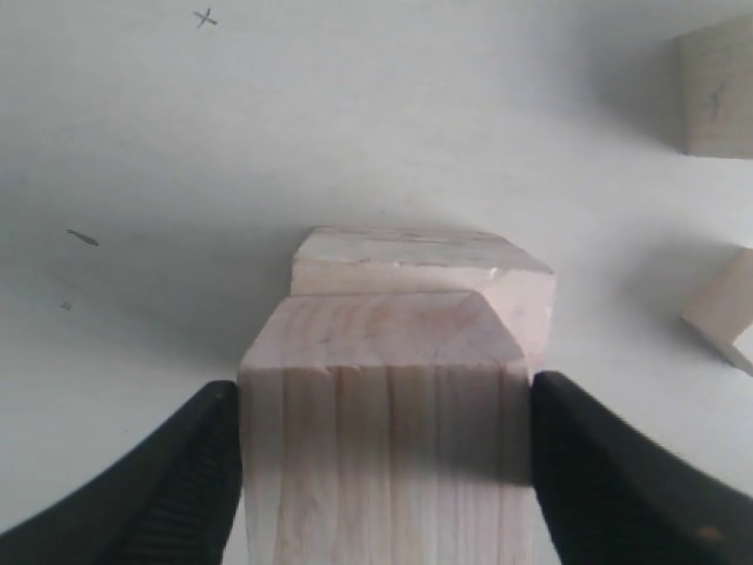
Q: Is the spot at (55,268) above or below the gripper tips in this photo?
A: Above
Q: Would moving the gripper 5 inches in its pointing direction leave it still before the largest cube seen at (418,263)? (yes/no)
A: No
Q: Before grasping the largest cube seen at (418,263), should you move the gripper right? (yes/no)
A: Yes
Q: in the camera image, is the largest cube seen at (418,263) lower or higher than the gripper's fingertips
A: Higher
